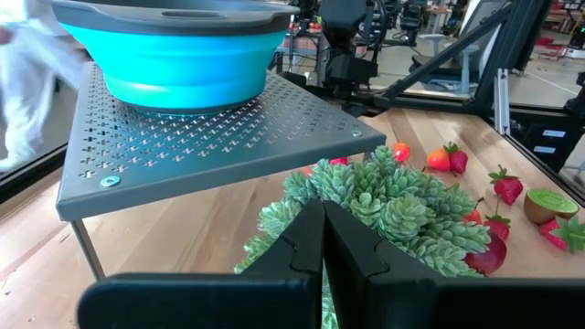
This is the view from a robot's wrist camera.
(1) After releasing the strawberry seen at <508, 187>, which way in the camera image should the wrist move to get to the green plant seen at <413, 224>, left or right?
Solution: Left.
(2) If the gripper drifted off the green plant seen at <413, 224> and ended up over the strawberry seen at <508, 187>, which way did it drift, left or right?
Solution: Right.
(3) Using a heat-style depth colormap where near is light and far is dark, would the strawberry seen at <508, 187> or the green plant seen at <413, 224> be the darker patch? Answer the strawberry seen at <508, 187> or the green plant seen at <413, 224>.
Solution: The strawberry.
